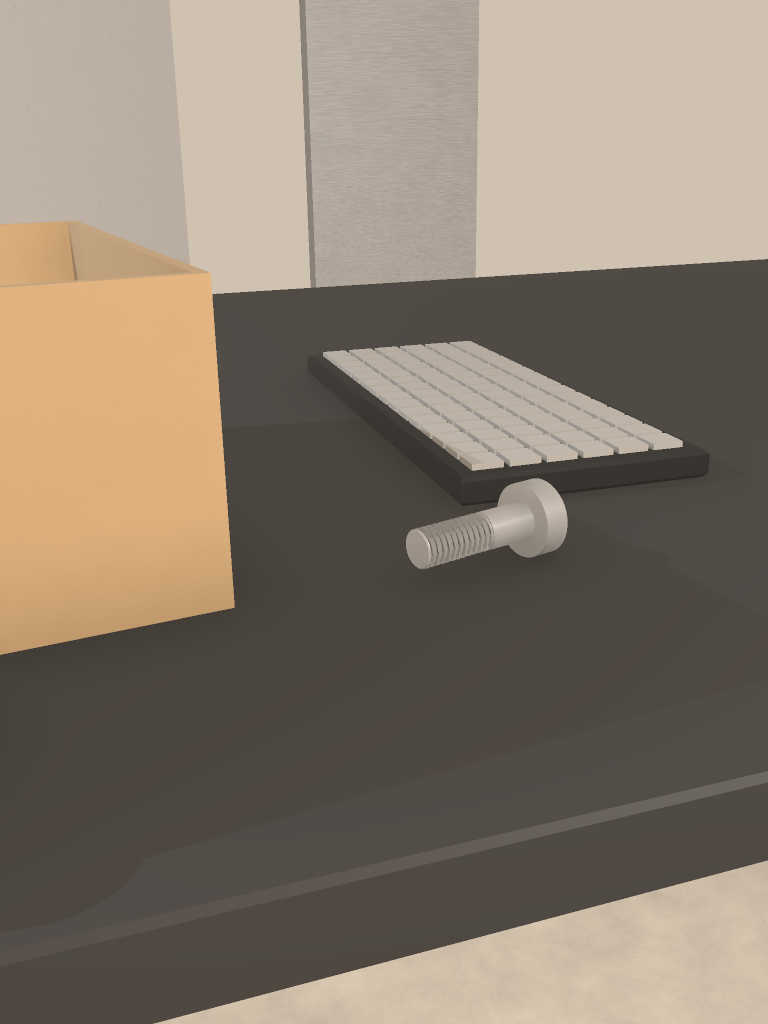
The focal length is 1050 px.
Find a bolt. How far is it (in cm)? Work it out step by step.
Location: (511, 523)
Edge pixels: (407, 549), (565, 509)
Span in the image = sqrt((565 - 407)^2 + (549 - 509)^2) = 163 px
True span ≈ 6.6 cm
Distance from the camera = focal length * true span / span in the image = 1050 * 6.6 / 163 = 42.5 cm
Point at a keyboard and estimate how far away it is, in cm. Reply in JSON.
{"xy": [498, 422], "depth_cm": 55.2}
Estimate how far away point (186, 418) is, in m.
0.352
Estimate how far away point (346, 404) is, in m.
0.653
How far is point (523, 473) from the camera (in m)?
0.483
